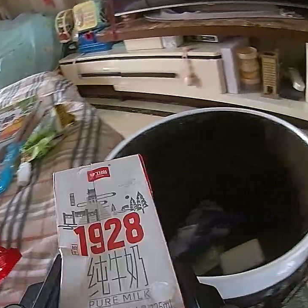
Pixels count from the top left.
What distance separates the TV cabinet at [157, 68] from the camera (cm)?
Approx. 126.2 cm

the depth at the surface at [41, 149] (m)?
Approx. 0.304 m

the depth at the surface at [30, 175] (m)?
Approx. 0.298 m

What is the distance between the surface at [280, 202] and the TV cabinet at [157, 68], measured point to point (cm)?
Approx. 111.6 cm

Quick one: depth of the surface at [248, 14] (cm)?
Approx. 95.5 cm

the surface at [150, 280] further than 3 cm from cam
Yep

